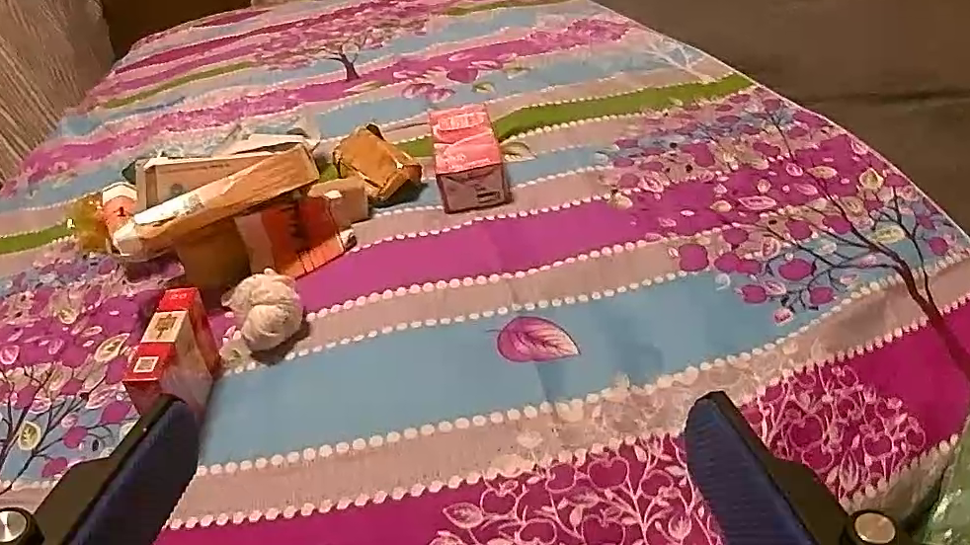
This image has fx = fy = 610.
Drag the crumpled white tissue ball at <267, 308> horizontally toward the nearest side edge of the frame. Which of its sides is at the back, left or right?
(A) right
(B) left

A

If you stood behind the camera looking the way it points, which hand would be on the side of the crumpled white tissue ball at <267, 308>: right or left?
(A) left
(B) right

A

